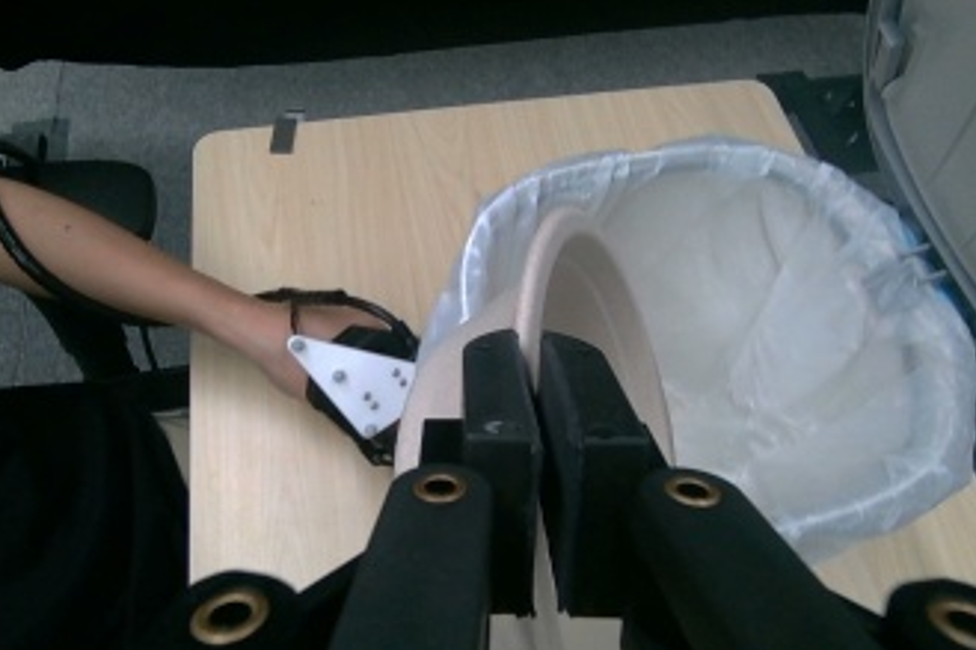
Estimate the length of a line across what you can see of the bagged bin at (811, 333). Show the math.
Physical size ≈ 22.0 cm
Opposite edges: (496, 195), (972, 443)
Size in the image = √((972 − 496)² + (443 − 195)²) = 537 px
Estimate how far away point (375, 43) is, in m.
1.339
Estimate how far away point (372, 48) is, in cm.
134.8
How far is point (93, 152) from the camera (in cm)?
143.0
